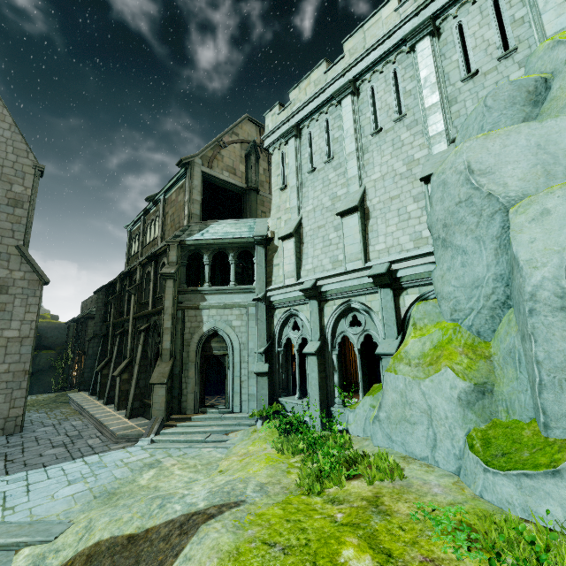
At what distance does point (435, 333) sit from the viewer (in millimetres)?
7352

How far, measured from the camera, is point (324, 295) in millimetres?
11523

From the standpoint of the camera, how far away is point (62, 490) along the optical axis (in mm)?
8031

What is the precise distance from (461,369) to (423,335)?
5.04 ft

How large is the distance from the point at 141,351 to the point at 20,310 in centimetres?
627

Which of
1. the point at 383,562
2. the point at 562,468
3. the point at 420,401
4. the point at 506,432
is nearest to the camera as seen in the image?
the point at 383,562

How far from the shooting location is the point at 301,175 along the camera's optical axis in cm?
1407

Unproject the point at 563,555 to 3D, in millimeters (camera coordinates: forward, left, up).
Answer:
(3562, -3535, -3434)

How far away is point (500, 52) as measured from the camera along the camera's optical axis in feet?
27.6

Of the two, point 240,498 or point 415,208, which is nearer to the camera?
point 240,498

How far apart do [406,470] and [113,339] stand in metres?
21.4

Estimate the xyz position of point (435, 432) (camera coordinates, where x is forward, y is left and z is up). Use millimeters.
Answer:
(6344, -3420, -3360)

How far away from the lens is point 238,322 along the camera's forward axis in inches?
558

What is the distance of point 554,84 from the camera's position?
21.9 ft

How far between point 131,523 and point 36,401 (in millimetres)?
22171

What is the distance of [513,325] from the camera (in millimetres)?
5844

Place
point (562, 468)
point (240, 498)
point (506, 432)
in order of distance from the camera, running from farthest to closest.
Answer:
1. point (240, 498)
2. point (506, 432)
3. point (562, 468)

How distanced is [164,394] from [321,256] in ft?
30.9

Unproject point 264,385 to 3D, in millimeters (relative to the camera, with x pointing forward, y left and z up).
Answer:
(12844, 823, -4636)

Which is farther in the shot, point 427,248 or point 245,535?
point 427,248

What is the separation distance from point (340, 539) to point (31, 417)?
20384mm

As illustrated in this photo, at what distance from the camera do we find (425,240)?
353 inches

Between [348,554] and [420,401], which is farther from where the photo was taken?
[420,401]
